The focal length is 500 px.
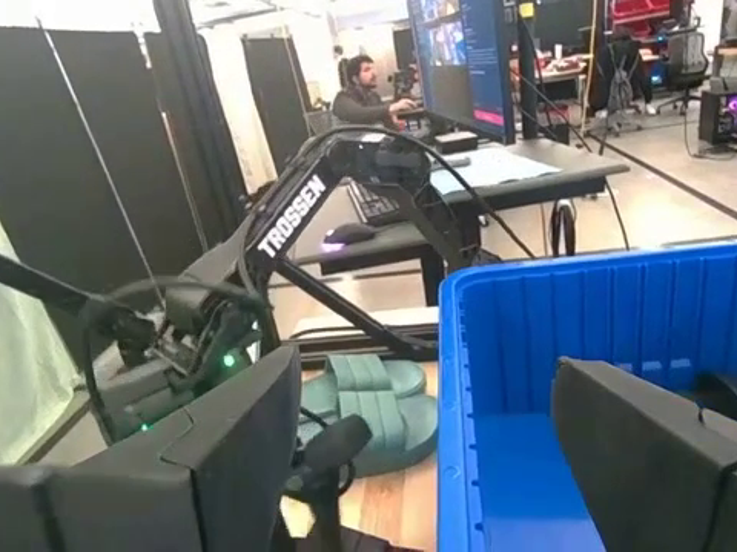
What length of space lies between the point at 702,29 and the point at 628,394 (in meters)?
6.17

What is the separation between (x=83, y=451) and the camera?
6.889 ft

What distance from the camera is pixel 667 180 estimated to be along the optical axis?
3.86m

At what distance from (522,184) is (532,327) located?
1.895 ft

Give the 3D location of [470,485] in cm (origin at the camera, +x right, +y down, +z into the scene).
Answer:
(6.2, 12.8, 30.2)

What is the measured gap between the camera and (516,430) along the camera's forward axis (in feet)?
1.99

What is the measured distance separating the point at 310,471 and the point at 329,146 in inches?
11.68

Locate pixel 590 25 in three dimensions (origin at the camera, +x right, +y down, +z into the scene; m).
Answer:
(2.129, -2.410, 4.713)

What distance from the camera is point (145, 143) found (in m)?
3.32

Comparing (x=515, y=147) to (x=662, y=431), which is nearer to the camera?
(x=662, y=431)

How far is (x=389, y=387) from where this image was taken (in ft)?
2.20

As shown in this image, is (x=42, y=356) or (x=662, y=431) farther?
(x=42, y=356)

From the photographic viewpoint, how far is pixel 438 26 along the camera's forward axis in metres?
1.18

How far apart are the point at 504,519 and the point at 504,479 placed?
52 mm

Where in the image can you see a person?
[367, 92]

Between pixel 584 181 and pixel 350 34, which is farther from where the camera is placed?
pixel 350 34

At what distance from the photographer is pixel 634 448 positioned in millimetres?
74

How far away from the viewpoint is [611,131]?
5.15m
